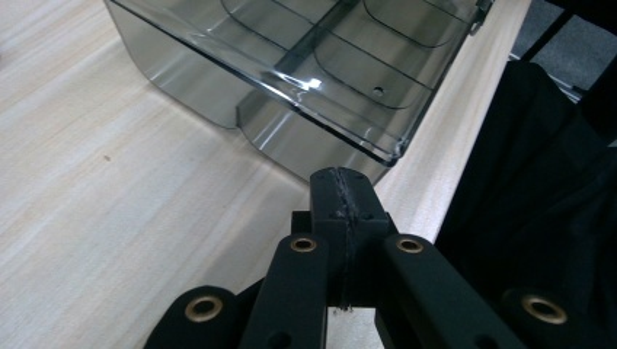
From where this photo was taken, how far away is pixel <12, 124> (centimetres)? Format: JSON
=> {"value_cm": 13.3}
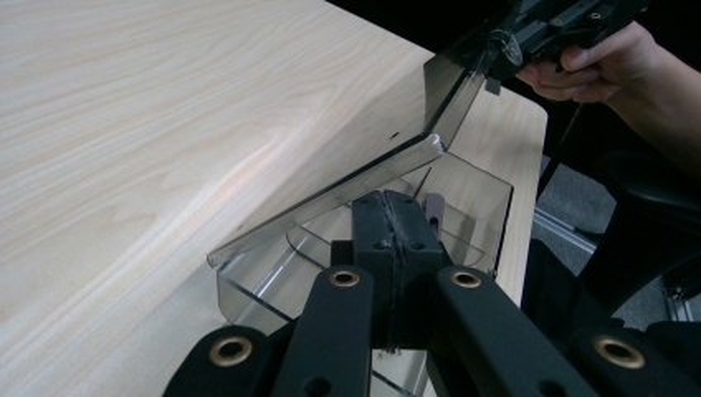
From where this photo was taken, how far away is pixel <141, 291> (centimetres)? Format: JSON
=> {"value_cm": 19.1}
